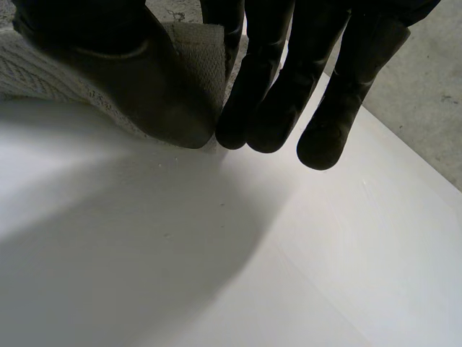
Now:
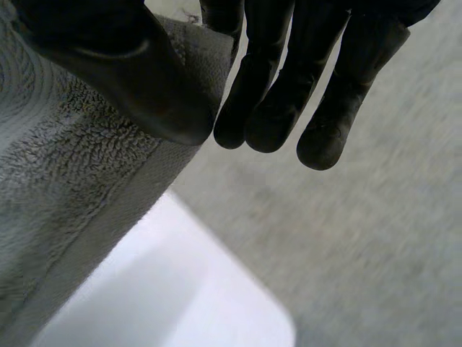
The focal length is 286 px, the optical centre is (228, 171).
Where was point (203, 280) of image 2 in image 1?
[396, 163]
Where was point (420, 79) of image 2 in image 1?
out of view
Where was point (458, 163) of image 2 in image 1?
out of view
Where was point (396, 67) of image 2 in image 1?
out of view
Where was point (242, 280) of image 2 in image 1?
[430, 171]
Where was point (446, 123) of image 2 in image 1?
out of view
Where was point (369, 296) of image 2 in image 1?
out of view
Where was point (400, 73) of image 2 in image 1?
out of view
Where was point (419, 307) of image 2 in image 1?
out of view
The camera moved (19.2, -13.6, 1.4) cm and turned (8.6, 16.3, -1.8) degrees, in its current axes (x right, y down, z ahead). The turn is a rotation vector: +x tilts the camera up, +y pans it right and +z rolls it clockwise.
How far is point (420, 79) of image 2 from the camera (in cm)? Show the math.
Match in image 1: out of view, so can't triangulate
Estimated depth: about 49.6 cm
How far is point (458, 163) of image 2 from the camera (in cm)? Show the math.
Match in image 1: out of view, so can't triangulate
Estimated depth: about 50.2 cm
